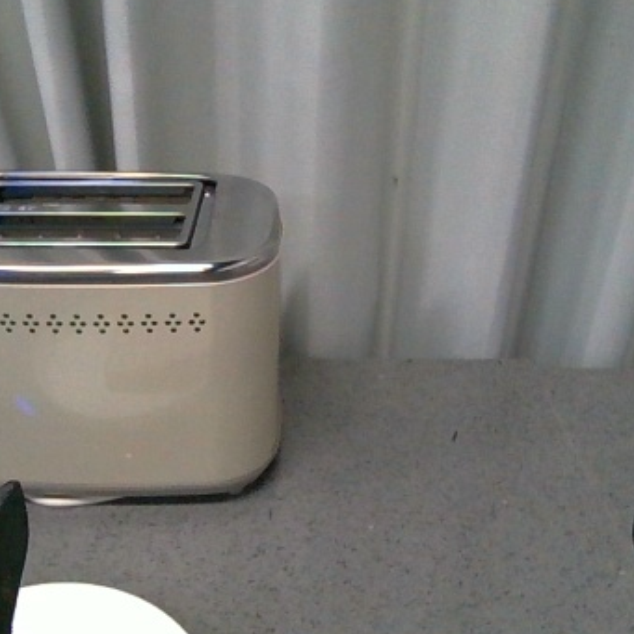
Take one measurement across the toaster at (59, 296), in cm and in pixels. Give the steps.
Actual size ~ 22.3 cm
Endpoints: (59, 173), (59, 502)
Size in pixels = 502 - 173 = 329 px
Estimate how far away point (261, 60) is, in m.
0.573
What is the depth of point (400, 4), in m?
0.550
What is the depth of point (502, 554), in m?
0.458
